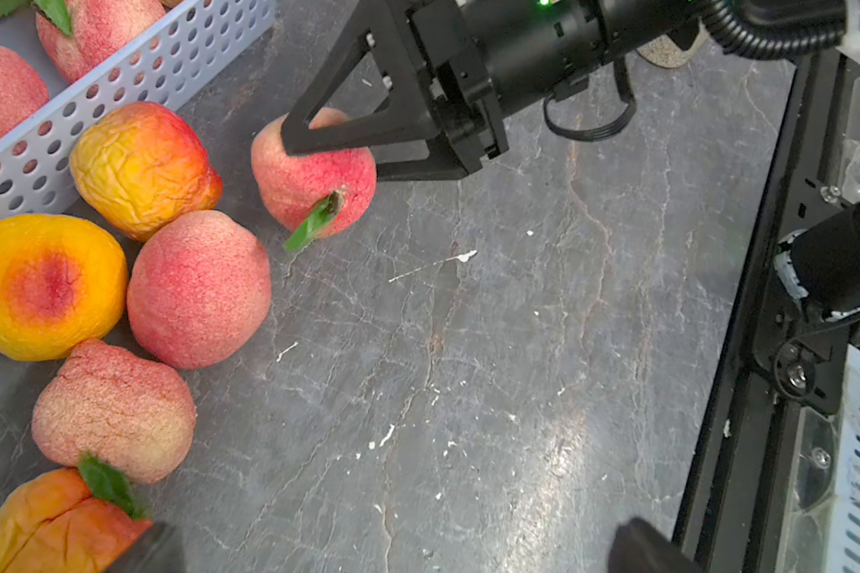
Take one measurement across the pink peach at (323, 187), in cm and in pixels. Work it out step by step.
Real size ≈ 6.7 cm
Opposite edges: (251, 158), (368, 206)
Size in pixels = √((368 - 251)² + (206 - 158)²) = 126 px
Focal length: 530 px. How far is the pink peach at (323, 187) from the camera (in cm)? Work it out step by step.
Depth = focal length × real size / size in pixels = 530 × 6.7 / 126 = 28.2 cm
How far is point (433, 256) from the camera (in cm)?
36.1
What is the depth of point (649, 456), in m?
0.336
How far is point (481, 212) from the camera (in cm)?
38.5
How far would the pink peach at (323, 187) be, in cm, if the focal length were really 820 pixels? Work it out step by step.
Depth = focal length × real size / size in pixels = 820 × 6.7 / 126 = 43.6 cm
